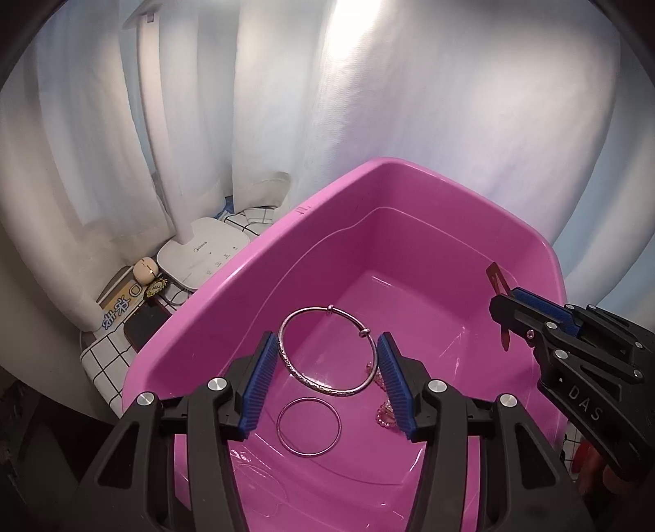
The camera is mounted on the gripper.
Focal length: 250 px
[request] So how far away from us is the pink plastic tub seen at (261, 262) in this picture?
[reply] ~16.0 centimeters.
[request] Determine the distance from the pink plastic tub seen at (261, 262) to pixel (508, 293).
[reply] ~16.6 centimeters.
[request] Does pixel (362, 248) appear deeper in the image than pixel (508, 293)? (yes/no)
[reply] Yes.
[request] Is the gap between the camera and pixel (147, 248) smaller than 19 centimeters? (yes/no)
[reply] No.
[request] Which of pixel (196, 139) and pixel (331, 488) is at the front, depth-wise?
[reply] Pixel (331, 488).
